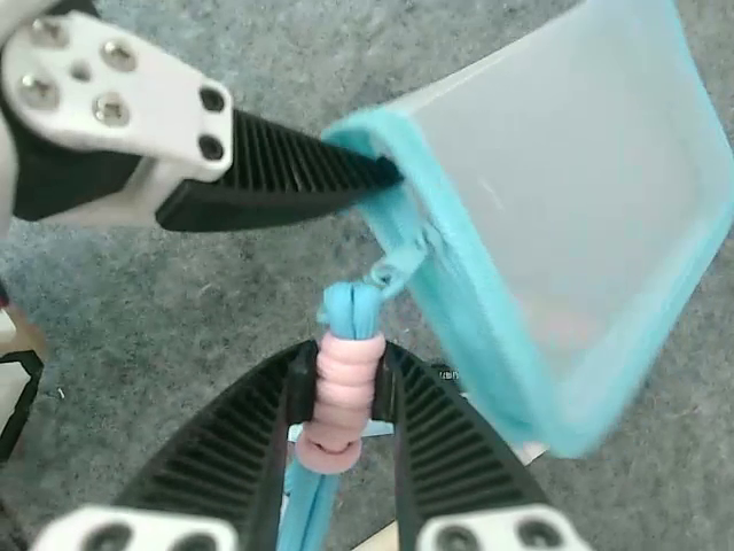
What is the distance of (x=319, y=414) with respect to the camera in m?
0.125

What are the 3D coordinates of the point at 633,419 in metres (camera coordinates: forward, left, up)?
(0.269, -0.140, -0.077)

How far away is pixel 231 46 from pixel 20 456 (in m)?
0.218

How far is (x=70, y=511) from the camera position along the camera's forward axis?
241 mm

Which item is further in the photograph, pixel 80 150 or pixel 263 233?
pixel 263 233

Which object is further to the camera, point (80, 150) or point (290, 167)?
point (290, 167)

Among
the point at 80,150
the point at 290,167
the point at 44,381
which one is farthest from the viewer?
the point at 44,381

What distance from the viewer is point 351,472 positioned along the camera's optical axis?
0.836 ft

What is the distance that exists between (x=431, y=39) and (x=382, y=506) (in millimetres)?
237

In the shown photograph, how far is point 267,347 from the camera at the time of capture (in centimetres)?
25.3

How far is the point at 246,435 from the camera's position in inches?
3.81

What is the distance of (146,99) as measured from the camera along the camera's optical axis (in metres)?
0.103

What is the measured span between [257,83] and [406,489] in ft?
0.733

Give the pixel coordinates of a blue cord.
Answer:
(346, 309)

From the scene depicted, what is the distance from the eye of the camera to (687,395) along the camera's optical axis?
272 mm

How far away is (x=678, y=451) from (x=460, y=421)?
23.3 centimetres

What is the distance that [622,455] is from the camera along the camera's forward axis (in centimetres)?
26.7

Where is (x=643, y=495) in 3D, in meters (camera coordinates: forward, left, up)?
(0.268, -0.145, -0.116)
